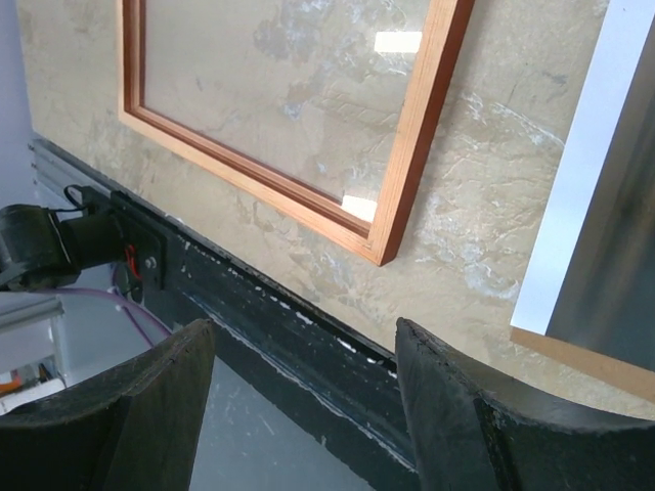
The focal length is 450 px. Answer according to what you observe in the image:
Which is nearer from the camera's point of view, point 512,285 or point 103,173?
point 512,285

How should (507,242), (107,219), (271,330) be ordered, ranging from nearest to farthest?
1. (507,242)
2. (271,330)
3. (107,219)

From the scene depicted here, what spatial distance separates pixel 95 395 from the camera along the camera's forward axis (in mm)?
78

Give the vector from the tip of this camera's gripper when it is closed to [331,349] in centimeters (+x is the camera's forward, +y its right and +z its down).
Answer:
(21.0, 1.1, 5.5)

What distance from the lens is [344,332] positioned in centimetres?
34.5

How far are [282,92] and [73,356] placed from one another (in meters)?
0.750

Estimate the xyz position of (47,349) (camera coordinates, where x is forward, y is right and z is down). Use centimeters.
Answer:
(91.3, -59.8, 22.2)

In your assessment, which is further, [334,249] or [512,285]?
[334,249]

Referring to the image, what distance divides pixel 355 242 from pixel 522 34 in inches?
5.63

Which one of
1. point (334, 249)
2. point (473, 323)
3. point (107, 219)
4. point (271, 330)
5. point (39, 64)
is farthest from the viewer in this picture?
point (39, 64)

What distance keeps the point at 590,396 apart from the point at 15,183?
2.638ft

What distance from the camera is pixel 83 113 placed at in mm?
538

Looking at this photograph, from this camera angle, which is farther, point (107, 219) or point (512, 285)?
point (107, 219)

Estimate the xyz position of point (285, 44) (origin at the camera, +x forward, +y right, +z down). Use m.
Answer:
(0.308, -0.030, -0.139)

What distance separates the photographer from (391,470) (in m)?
0.341

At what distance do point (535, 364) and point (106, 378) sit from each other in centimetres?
23.1

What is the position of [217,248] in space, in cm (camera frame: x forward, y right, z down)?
(42.9, -10.8, 0.3)

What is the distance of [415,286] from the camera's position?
28.9cm

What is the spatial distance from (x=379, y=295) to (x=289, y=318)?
104 millimetres

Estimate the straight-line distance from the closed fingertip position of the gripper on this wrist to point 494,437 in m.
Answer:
0.085

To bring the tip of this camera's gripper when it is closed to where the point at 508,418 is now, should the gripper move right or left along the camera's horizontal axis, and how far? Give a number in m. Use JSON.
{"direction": "right", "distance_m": 0.035}

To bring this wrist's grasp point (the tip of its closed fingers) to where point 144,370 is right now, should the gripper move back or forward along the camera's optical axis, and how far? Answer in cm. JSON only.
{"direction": "back", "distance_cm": 5.4}

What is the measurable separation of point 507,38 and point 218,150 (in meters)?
0.239

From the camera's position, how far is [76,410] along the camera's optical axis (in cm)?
6.7

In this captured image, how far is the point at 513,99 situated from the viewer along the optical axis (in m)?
0.224

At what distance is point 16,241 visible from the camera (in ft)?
1.419

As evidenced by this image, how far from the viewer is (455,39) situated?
0.742 feet
